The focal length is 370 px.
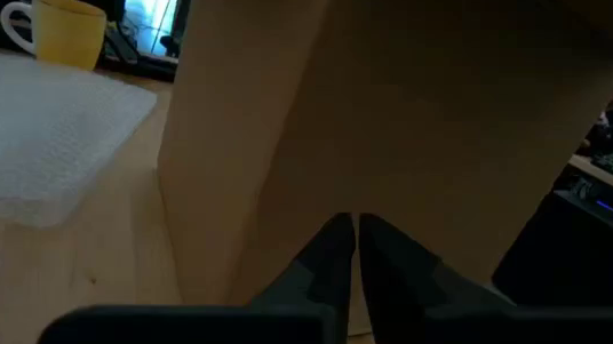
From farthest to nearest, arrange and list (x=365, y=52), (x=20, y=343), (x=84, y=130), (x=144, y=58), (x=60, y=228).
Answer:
1. (x=144, y=58)
2. (x=84, y=130)
3. (x=60, y=228)
4. (x=20, y=343)
5. (x=365, y=52)

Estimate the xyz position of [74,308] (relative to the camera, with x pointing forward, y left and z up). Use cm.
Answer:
(25.4, 15.6, -9.1)

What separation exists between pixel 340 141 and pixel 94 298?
0.212m

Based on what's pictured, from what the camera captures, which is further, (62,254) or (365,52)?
(62,254)

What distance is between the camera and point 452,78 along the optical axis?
0.184 meters

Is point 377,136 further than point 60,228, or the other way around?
point 60,228

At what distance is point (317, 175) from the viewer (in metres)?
0.185

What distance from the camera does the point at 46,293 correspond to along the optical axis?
0.838 feet

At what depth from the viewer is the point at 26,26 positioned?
1.996 ft

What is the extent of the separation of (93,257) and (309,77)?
0.245m

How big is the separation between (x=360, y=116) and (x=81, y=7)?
23.24 inches

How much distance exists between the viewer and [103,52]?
2.143 ft

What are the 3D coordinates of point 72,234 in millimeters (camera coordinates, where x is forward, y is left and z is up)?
(310, 193, -52)

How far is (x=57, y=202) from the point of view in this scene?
33.6cm

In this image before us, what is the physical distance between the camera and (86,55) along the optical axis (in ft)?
1.936

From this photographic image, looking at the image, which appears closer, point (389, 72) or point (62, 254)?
point (389, 72)

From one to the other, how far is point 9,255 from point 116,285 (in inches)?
2.97

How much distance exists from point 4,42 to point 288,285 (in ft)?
2.478

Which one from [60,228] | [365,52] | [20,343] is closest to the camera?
[365,52]

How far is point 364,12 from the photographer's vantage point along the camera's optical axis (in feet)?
0.489

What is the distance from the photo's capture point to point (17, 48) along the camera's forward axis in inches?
24.01

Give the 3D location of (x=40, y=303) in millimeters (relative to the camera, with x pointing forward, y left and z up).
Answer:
(249, 175, -87)

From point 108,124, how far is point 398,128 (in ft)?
1.454
